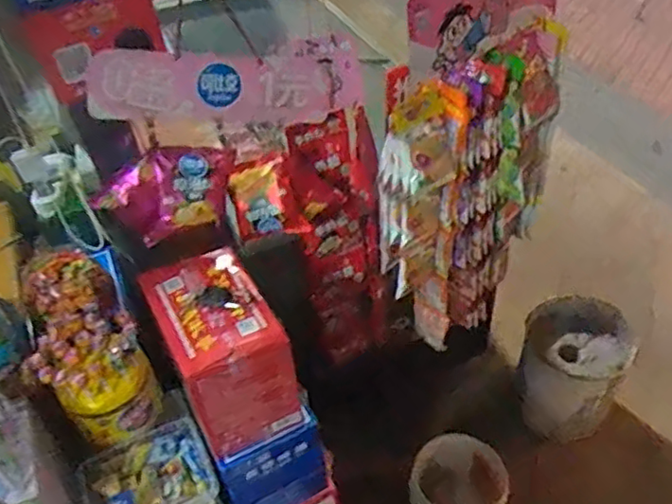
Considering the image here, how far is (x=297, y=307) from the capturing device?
131.2 centimetres

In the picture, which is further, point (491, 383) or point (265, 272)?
point (491, 383)

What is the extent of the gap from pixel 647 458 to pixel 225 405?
1.479 meters

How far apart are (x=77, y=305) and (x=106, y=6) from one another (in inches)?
18.43

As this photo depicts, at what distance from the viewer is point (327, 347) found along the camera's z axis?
4.724 ft

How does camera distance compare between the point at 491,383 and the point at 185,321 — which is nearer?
the point at 185,321

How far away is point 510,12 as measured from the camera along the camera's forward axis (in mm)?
1015

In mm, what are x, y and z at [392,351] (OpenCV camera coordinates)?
(151, 265, 1709)

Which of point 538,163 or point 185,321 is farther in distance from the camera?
point 538,163

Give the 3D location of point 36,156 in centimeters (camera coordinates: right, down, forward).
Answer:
(-52.0, -16.5, 110.9)

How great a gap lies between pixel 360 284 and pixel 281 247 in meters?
0.207

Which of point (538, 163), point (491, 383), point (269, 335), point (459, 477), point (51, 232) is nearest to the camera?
point (269, 335)

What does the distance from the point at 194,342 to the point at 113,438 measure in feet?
0.903

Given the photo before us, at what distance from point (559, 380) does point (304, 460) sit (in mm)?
1031

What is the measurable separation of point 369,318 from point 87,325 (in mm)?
621

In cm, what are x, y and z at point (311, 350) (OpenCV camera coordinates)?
(-5.4, 22.0, 143.4)

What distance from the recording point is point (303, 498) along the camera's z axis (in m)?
1.158

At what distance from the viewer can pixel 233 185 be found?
940mm

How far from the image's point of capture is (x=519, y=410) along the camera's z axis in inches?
73.76

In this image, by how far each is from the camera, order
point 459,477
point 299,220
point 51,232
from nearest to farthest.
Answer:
point 299,220, point 51,232, point 459,477

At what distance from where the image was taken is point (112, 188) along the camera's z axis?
84.4 centimetres

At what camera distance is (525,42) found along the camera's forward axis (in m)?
1.076

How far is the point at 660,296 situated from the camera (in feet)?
7.589
